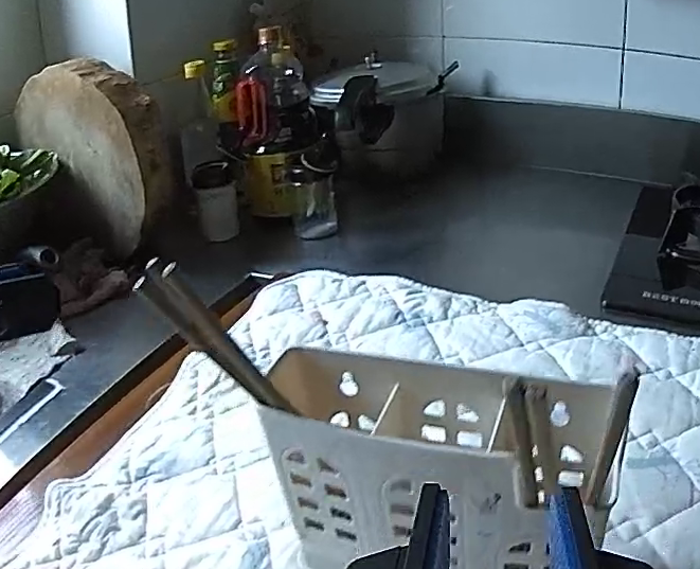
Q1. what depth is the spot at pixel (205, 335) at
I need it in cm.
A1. About 30.9 centimeters.

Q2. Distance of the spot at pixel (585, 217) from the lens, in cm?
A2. About 91.0 centimeters.

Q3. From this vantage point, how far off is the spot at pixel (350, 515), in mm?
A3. About 349 millimeters.

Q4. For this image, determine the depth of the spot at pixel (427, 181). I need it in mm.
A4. About 1081 millimeters.

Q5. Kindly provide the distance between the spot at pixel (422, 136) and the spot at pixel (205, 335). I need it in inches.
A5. About 31.5 inches.

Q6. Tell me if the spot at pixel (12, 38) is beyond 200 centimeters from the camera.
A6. No.

